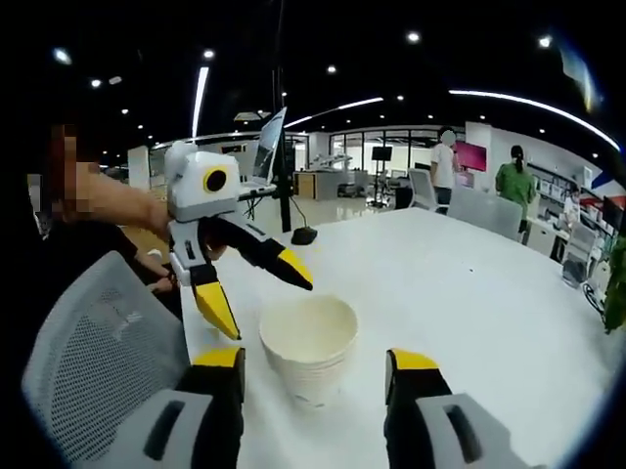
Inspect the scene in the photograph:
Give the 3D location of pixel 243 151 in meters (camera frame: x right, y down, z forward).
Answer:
(-2.161, -3.074, 5.530)

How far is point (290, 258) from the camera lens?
21.8cm

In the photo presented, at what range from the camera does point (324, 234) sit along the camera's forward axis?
653 mm

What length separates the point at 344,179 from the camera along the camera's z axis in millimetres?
5231

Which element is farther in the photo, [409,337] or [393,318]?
[393,318]

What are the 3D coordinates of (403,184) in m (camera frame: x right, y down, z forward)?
(2.147, -1.627, 4.418)

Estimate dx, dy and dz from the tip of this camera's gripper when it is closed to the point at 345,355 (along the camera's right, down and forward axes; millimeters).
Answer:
(11, 16, 1)

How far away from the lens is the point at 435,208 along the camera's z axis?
1.905m

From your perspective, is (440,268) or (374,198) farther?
(374,198)

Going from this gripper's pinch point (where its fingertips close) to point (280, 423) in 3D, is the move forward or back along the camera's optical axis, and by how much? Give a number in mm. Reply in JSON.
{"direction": "forward", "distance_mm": 25}

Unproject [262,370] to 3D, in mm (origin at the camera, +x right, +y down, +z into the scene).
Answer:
(-62, 144, 216)

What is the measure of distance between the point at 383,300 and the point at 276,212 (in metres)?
4.026

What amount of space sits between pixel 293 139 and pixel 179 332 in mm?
6261

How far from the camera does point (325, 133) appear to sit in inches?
216.13

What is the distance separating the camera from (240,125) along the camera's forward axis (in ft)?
16.694

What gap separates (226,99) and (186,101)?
93.5 cm

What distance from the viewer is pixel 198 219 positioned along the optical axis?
0.193m

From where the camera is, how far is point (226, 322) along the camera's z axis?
14.1cm

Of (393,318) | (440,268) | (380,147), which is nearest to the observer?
(393,318)

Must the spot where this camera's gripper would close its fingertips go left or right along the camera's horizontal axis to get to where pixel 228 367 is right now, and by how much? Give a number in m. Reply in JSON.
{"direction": "left", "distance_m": 0.051}

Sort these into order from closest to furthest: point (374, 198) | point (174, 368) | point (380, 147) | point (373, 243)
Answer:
1. point (174, 368)
2. point (373, 243)
3. point (380, 147)
4. point (374, 198)

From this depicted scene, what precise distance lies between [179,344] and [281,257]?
22.0 cm

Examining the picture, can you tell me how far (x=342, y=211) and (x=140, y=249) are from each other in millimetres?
3886

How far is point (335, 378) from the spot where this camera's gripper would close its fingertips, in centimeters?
4.3

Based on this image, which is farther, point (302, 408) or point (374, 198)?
point (374, 198)

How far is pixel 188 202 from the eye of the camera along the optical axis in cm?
17.0

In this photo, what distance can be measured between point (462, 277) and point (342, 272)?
29.5cm
